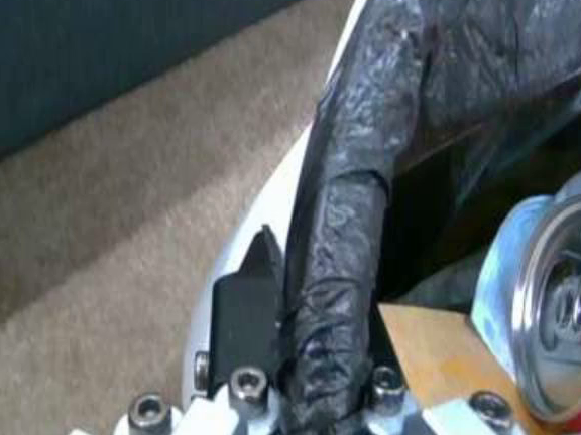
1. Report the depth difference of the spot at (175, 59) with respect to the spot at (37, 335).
around -2.6 inches
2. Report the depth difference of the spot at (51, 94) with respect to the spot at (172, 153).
around -10.9 inches
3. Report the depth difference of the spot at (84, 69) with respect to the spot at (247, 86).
around -14.0 inches
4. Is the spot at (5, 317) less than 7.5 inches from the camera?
no
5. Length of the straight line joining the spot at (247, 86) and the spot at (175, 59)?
around 11.6 inches
